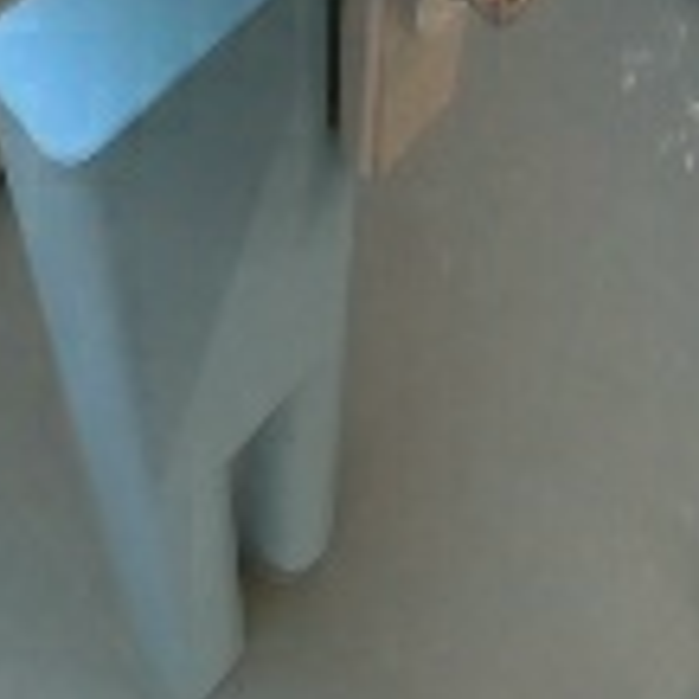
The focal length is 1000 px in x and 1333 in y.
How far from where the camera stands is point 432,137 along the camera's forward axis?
0.303m

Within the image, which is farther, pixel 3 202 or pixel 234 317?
pixel 3 202

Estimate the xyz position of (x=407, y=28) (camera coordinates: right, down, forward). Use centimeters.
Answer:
(0.7, -3.1, 12.8)

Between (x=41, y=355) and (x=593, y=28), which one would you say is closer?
(x=41, y=355)

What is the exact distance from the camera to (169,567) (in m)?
0.189

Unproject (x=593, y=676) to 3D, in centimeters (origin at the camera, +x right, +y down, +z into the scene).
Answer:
(5.6, 5.6, 24.1)

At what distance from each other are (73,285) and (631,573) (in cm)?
16.7

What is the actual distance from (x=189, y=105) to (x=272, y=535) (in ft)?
0.411

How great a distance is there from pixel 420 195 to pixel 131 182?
18.1 cm

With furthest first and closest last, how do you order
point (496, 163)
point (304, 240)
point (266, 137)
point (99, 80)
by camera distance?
point (496, 163), point (304, 240), point (266, 137), point (99, 80)

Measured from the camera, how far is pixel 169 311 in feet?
0.463

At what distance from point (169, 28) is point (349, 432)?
0.151 meters

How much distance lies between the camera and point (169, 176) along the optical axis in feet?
0.410

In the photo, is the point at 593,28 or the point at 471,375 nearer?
the point at 471,375

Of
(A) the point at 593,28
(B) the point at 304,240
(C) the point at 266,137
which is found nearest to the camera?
(C) the point at 266,137

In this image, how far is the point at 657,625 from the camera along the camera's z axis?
0.246 m

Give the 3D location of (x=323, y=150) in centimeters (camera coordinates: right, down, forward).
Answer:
(-0.4, -2.3, 15.2)

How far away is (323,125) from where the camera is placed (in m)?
0.148

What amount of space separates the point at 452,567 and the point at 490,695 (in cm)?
2.4

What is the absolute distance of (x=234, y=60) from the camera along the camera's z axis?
12.4cm

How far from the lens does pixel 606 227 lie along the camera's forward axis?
11.56 inches

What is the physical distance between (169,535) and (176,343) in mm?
43

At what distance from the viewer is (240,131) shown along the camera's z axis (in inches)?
5.21
